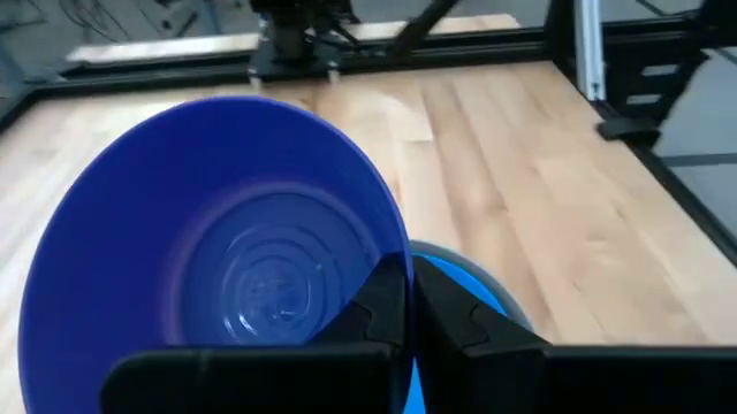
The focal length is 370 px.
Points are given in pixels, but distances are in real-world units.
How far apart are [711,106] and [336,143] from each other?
2582 millimetres

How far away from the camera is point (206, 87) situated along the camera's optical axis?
53.0 centimetres

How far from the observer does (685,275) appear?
280 millimetres

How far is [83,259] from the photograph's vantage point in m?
0.12

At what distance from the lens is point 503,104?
458 mm

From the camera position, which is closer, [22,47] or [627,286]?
[627,286]

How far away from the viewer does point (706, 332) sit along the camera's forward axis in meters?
0.25

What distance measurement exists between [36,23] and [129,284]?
3.96 metres

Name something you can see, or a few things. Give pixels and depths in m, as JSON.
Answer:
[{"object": "dark blue bowl", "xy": [219, 253], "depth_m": 0.145}]

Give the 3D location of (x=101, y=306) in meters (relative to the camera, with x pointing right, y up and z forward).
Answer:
(-0.092, -0.033, 0.126)

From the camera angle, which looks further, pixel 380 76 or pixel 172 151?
pixel 380 76

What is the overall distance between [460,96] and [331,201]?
39.0 centimetres

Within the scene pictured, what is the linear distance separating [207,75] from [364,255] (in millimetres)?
498

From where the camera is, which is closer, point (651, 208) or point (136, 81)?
point (651, 208)

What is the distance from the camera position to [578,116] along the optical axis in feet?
1.42

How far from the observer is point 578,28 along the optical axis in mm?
467

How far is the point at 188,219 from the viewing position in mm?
142

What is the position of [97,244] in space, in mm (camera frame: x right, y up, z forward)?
(-93, -12, 125)
